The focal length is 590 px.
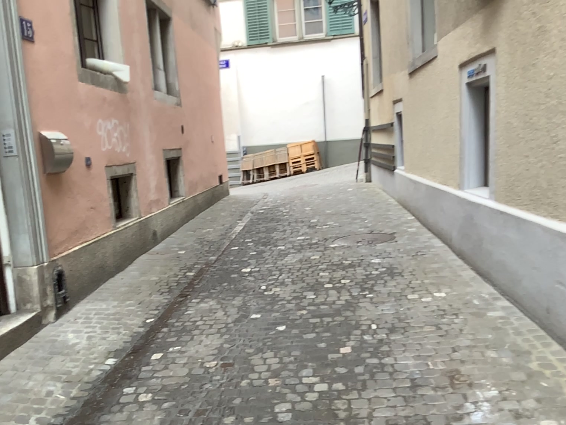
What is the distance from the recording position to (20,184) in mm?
4415

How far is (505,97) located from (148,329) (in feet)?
10.4

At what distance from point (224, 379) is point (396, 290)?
1973 millimetres

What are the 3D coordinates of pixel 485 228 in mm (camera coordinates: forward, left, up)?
(4746, -1630, -134)

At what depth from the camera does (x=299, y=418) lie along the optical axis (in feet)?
9.63

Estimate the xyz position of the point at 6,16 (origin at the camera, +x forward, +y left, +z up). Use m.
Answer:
(4.28, 1.99, 1.40)

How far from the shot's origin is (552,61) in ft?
11.4

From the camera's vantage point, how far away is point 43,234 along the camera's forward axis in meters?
4.51

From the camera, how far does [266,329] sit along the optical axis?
4278mm

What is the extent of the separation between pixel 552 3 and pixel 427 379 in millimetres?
2264

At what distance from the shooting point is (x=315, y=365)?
11.6ft

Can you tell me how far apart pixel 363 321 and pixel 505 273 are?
1.12m

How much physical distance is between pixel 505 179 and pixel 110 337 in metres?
3.16

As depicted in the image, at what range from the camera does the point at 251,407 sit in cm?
310

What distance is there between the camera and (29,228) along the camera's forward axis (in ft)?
14.6

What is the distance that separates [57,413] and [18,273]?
161cm

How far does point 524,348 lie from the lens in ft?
11.5

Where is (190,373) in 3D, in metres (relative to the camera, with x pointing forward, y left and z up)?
(3.60, 0.57, -1.00)
